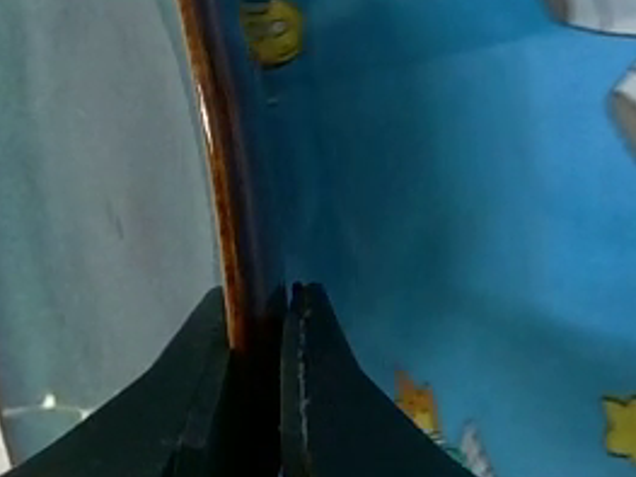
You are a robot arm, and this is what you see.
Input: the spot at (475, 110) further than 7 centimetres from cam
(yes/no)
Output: yes
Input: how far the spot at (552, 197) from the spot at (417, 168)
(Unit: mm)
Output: Around 33 millimetres, point to point.
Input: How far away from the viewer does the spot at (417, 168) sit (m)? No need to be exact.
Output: It's roughly 0.17 metres from the lens.
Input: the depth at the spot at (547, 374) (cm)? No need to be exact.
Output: Roughly 15 centimetres from the viewpoint.
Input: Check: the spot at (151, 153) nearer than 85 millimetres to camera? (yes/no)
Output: no
